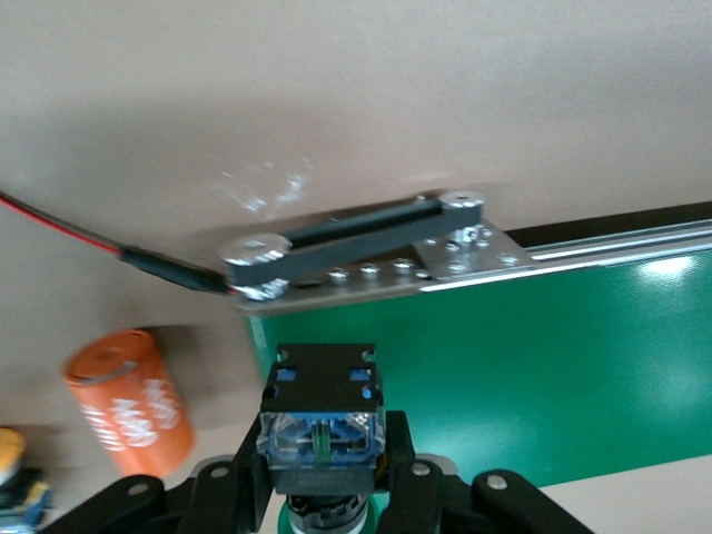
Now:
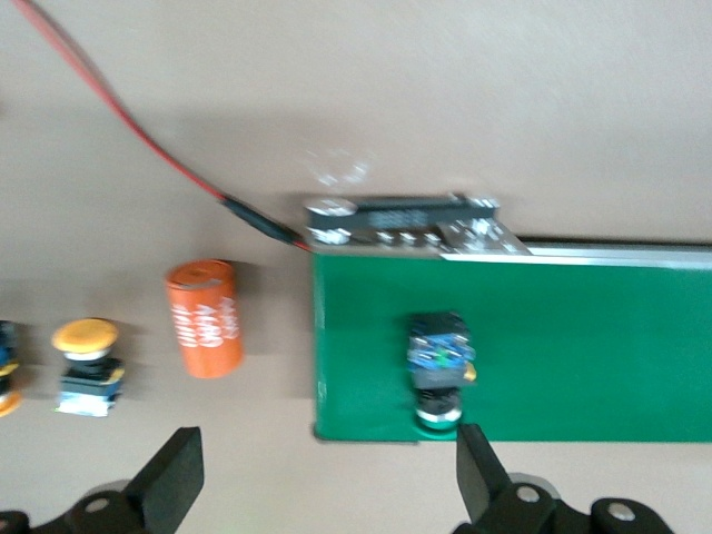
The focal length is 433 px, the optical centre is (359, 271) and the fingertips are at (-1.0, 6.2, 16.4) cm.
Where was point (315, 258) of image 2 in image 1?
[247, 322]
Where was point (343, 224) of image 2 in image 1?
[276, 271]
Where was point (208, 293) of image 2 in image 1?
[123, 382]
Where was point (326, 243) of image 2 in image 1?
[258, 300]
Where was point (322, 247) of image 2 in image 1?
[253, 307]
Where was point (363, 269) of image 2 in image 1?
[313, 327]
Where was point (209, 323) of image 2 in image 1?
[134, 419]
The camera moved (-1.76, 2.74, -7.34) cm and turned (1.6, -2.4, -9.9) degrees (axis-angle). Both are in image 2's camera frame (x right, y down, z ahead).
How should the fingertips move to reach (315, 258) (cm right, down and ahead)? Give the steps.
Match in image 1: (247, 322)
Lens distortion: small
Without the rotation = (247, 322) rotated by (-1.6, 2.4, 9.9) degrees = (258, 315)
Disparity in x = 258 - 315 = -57 px
Pixels from centre = 258 - 359 = -101 px
Depth = (focal length × move right - pixels from centre × move ahead) / disparity = (433 × (-1.76) - (-101) × (-7.34)) / (-57) = (-762.08 - 741.34) / (-57) = -1503.42 / (-57) = 26.4 cm
Right of the camera = (x - centre x) × depth / focal length = (315 - 359) × 26.4 / 433 = -2.7 cm
Down from the camera = (y - centre y) × depth / focal length = (258 - 271) × 26.4 / 433 = -0.8 cm
Offset = (right, down, depth) - fingertips = (-2.7, -0.8, 26.4) - (-1.0, 6.2, 16.4) = (-1.7, -7.0, 10.0) cm
Would closing now pinch that exact spot? no
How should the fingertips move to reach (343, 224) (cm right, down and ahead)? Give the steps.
Match in image 1: (276, 271)
Lens distortion: small
Without the rotation = (276, 271) rotated by (-1.6, 2.4, 9.9) degrees = (295, 270)
Disparity in x = 295 - 343 = -48 px
Pixels from centre = 295 - 359 = -64 px
Depth = (focal length × move right - pixels from centre × move ahead) / disparity = (433 × (-1.76) - (-64) × (-7.34)) / (-48) = (-762.08 - 469.76) / (-48) = -1231.84 / (-48) = 25.7 cm
Right of the camera = (x - centre x) × depth / focal length = (343 - 359) × 25.7 / 433 = -0.9 cm
Down from the camera = (y - centre y) × depth / focal length = (224 - 271) × 25.7 / 433 = -2.8 cm
Offset = (right, down, depth) - fingertips = (-0.9, -2.8, 25.7) - (-1.0, 6.2, 16.4) = (0.1, -9.0, 9.3) cm
Would closing now pinch that exact spot? no
